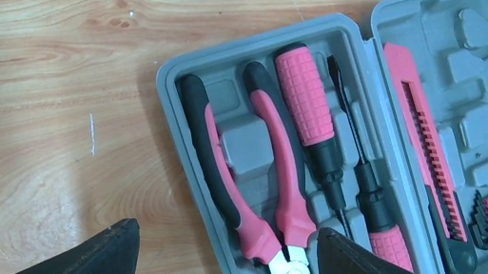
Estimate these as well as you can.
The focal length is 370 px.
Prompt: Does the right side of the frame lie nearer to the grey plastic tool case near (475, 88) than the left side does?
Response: yes

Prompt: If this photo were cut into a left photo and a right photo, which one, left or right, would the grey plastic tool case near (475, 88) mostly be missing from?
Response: left

